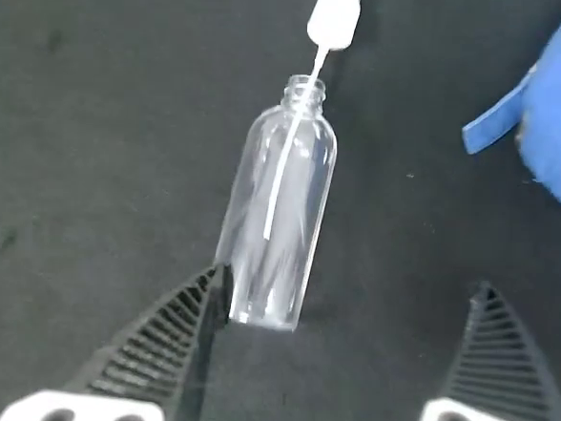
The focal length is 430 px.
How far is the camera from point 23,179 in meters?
0.225

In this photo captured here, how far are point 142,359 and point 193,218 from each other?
0.125 metres

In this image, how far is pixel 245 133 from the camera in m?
0.215

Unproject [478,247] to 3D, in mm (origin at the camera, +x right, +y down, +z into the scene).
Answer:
(90, 17, 201)

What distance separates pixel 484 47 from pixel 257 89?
11.1cm

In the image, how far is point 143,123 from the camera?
0.724 feet

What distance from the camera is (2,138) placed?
228 millimetres

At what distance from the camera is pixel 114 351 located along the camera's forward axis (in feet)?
0.308

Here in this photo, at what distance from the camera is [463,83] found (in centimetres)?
21.0

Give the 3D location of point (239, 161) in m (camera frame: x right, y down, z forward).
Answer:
(-0.020, -0.024, 0.213)

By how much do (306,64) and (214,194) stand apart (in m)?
0.079

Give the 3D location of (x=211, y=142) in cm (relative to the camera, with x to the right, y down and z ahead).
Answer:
(-3.5, -3.4, 21.6)

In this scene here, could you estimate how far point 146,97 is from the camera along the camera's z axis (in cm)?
22.2

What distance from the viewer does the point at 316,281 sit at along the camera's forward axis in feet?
0.677

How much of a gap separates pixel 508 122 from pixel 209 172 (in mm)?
143

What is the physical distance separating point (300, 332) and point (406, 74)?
0.134 meters

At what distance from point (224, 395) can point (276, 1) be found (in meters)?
0.196

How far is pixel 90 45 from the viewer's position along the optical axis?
22.7 cm
